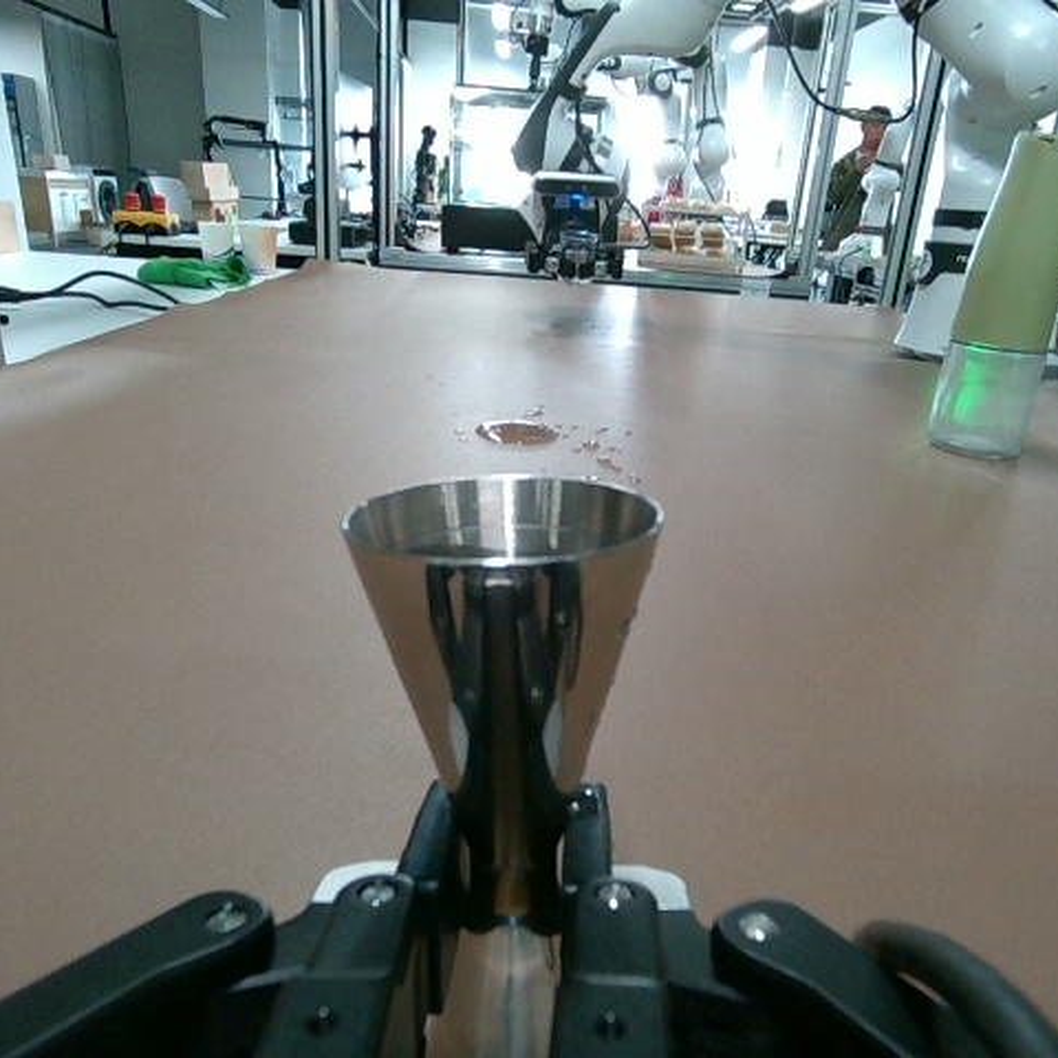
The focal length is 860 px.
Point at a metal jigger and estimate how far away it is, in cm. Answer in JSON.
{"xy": [501, 583], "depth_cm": 10.4}
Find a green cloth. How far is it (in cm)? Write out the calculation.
Position in the image: (197, 274)
Endpoints: (137, 275), (247, 269)
Size in the image = √((247 - 137)² + (275 - 269)²) = 110 px
Actual size ≈ 17.1 cm
Depth = focal length · actual size / size in the image = 860 · 17.1 / 110 = 133.7 cm
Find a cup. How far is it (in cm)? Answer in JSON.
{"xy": [990, 384], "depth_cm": 65.1}
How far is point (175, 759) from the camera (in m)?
0.254
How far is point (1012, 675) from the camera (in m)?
0.343
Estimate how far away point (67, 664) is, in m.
0.297
